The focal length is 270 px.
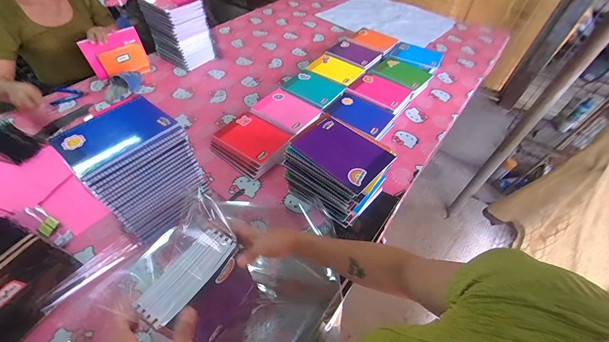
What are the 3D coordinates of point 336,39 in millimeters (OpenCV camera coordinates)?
(166, -679, 1398)

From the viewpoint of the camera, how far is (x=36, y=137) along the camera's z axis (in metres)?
0.87

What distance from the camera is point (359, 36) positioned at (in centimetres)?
137.1

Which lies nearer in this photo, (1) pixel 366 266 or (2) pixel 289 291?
(1) pixel 366 266

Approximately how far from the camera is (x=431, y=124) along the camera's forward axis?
98.9cm

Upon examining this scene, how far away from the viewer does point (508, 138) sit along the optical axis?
153.2 cm

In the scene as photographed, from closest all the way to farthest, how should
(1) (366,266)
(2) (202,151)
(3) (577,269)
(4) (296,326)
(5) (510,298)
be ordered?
(5) (510,298)
(1) (366,266)
(4) (296,326)
(2) (202,151)
(3) (577,269)

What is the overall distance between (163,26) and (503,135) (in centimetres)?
247.5

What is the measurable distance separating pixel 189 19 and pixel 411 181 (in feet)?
3.36

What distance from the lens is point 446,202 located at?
2.03m

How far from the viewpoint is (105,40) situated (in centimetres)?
101.2

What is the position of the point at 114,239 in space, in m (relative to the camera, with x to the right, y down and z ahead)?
(-0.468, 0.169, 0.666)

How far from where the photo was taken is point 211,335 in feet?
1.72

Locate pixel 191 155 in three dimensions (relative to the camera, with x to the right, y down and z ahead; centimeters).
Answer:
(-26.6, -3.5, 63.5)

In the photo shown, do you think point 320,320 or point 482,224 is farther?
point 482,224

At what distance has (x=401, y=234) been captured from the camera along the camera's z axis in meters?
1.78

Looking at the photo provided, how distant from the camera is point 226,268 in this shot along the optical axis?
445mm

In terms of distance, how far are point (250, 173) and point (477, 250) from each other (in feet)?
5.56

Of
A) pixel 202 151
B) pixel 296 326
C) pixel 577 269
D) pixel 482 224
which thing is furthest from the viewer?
pixel 482 224

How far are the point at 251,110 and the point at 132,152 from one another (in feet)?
1.46

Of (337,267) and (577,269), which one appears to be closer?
(337,267)

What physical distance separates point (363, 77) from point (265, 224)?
75.2 centimetres

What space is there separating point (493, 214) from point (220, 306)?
1.71 m
